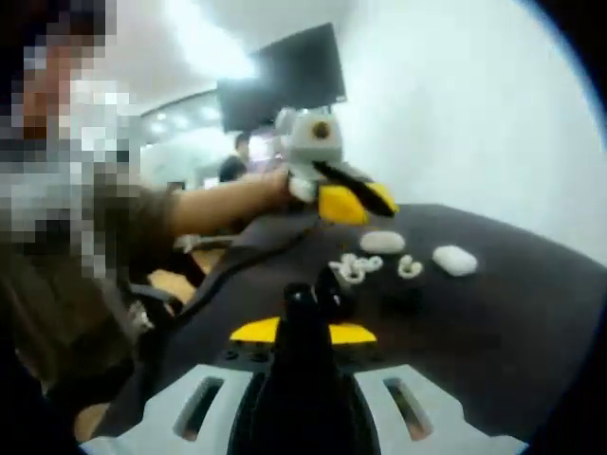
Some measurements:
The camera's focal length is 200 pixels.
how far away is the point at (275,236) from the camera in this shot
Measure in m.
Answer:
Looking through the camera, the point at (275,236) is about 0.384 m away.
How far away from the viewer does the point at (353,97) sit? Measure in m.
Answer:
In camera coordinates, the point at (353,97) has a depth of 1.369 m.
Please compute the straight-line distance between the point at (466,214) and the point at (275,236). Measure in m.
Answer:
The direct distance between the point at (466,214) and the point at (275,236) works out to 0.572 m.
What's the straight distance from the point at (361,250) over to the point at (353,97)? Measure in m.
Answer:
From the point at (361,250) to the point at (353,97) it is 1.594 m.
